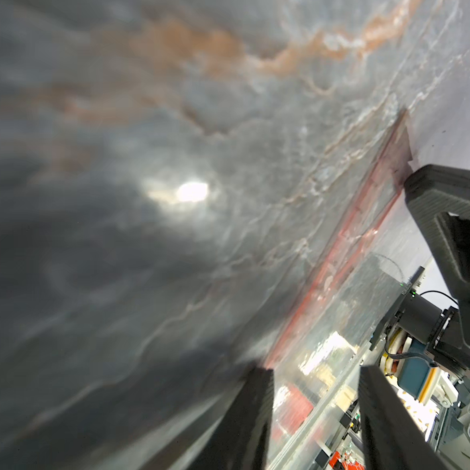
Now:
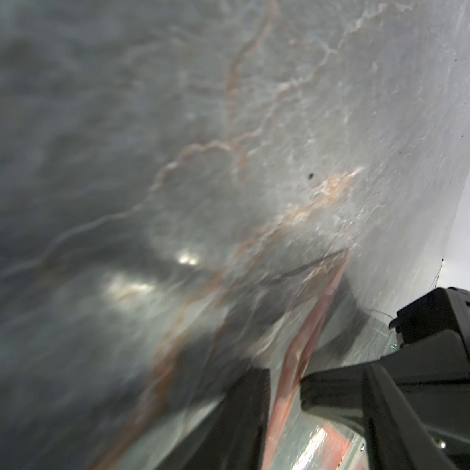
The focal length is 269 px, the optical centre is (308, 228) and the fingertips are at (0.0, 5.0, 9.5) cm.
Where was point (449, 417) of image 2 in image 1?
out of view
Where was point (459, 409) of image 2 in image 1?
out of view
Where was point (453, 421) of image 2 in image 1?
out of view
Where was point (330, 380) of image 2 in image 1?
[448, 173]
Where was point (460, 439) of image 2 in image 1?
out of view
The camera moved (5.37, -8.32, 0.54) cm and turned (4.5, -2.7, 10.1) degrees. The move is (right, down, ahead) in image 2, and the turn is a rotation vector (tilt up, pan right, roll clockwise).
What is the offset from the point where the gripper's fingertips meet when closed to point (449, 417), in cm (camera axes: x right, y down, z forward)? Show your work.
Same point in image 1: out of view, so can't triangulate
Depth by eye ≈ 11.1 cm
Right of the camera ≈ 5.8 cm
Down from the camera ≈ 7.3 cm
Offset = (right, down, depth) − fingertips = (5.8, 7.3, 11.1) − (0.0, 5.0, 9.5) = (5.8, 2.3, 1.6) cm
If I closed now, would that point be between the fingertips? no
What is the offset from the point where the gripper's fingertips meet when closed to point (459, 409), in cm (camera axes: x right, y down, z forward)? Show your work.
Same point in image 1: out of view, so can't triangulate
Depth by eye ≈ 11.2 cm
Right of the camera ≈ 6.3 cm
Down from the camera ≈ 7.1 cm
Offset = (right, down, depth) − fingertips = (6.3, 7.1, 11.2) − (0.0, 5.0, 9.5) = (6.3, 2.1, 1.7) cm
If I closed now, would that point be between the fingertips? no
